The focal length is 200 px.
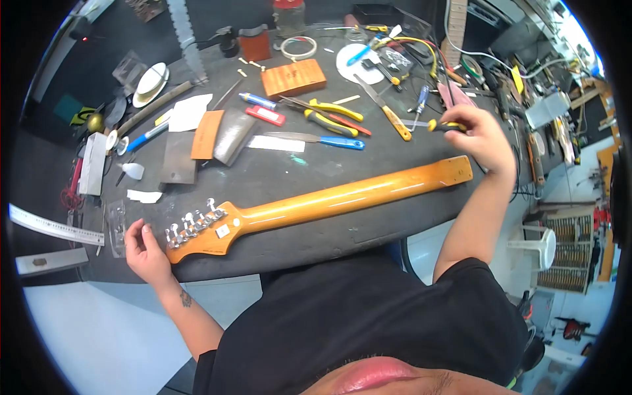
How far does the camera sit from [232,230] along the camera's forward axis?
0.312m

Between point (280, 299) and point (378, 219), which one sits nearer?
point (280, 299)

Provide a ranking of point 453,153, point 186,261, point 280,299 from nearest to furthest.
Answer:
point 280,299 → point 186,261 → point 453,153

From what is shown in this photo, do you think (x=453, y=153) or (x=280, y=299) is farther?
(x=453, y=153)

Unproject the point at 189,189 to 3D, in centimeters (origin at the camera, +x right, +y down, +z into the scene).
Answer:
(-25.7, -1.4, 34.2)

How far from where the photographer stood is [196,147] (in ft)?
1.032

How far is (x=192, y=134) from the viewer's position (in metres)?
0.315

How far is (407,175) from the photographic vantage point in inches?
14.09

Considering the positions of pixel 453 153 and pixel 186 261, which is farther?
pixel 453 153

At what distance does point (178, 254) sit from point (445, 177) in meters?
0.541

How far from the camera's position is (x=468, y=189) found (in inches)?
14.60

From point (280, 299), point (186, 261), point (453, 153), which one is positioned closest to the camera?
point (280, 299)

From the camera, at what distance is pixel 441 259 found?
364mm

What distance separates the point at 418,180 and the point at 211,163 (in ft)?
1.301

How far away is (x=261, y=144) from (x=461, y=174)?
1.367 feet

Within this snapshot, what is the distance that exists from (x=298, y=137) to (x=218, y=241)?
235 mm

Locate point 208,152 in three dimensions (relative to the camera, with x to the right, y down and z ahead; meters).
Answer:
(-0.199, -0.080, 0.319)

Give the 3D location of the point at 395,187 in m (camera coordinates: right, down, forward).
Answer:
(0.134, -0.016, 0.341)

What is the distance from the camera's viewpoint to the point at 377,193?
1.110ft

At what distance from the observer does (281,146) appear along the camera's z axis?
0.366m

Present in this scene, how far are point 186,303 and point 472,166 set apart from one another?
2.255ft

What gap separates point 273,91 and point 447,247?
474mm

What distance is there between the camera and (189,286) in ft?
3.302
